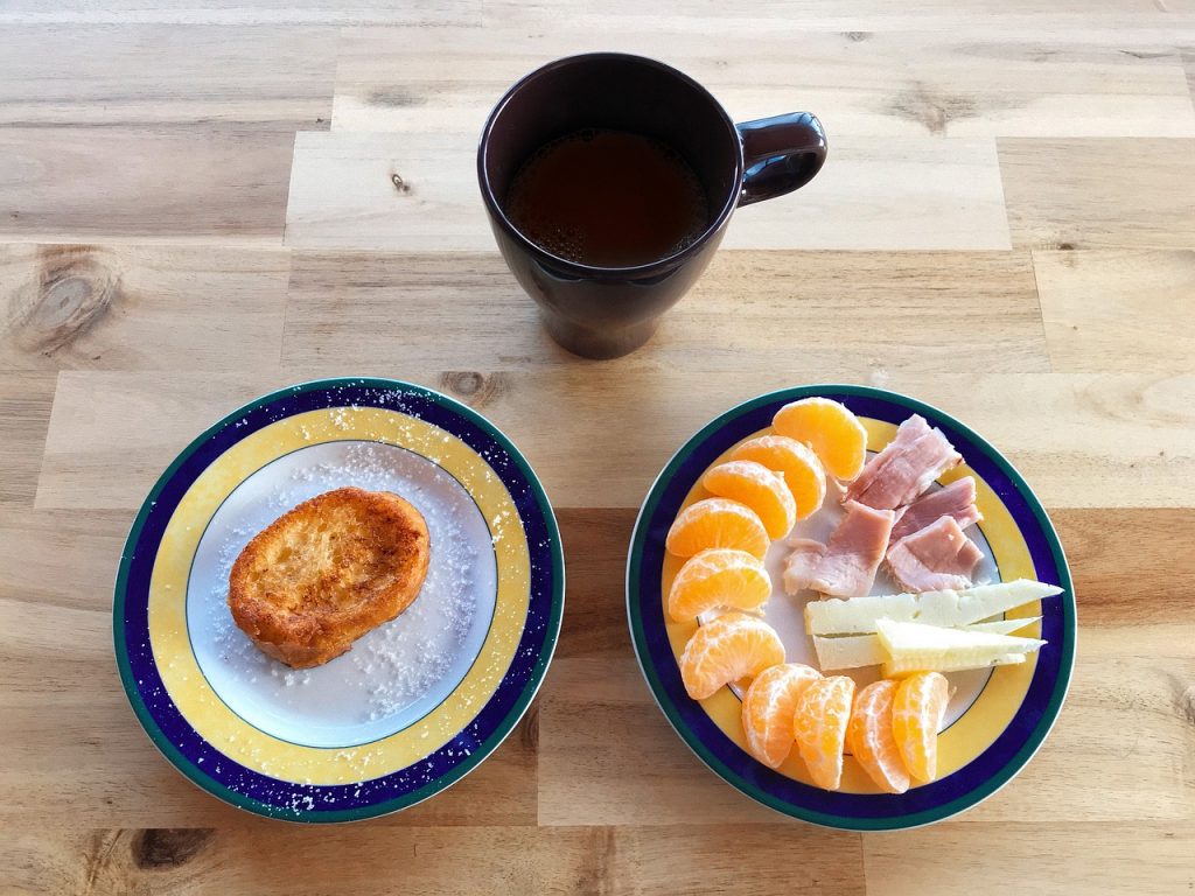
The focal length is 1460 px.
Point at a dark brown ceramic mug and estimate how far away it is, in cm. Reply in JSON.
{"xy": [654, 114], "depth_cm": 60.0}
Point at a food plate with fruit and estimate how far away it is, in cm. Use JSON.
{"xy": [852, 608], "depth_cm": 59.2}
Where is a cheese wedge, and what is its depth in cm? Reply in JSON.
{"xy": [920, 607], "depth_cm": 59.3}
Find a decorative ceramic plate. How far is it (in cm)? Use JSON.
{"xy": [385, 673], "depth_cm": 59.1}
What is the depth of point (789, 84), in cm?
72.6
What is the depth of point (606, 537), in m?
0.633
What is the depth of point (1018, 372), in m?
0.671
